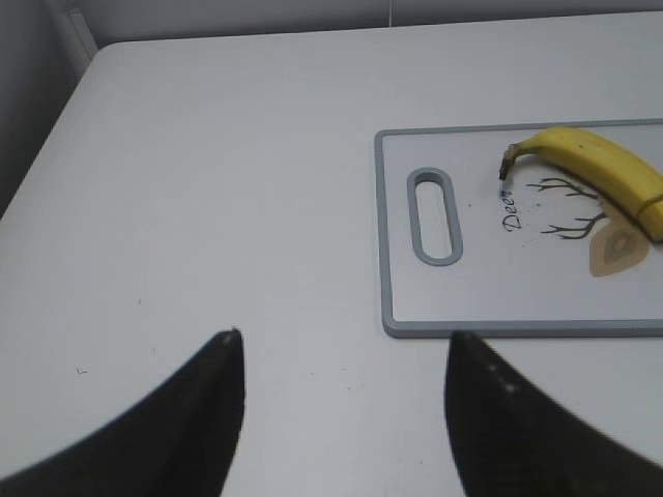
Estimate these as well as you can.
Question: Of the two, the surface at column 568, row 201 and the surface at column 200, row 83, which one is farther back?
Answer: Looks like the surface at column 200, row 83.

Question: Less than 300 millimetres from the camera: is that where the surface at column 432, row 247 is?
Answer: no

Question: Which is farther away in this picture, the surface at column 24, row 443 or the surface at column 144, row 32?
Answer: The surface at column 144, row 32 is more distant.

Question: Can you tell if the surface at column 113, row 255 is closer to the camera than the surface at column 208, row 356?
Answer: no

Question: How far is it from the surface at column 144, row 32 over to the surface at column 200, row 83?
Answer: approx 159 millimetres

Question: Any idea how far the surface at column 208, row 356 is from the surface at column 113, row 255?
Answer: Somewhere around 376 millimetres.

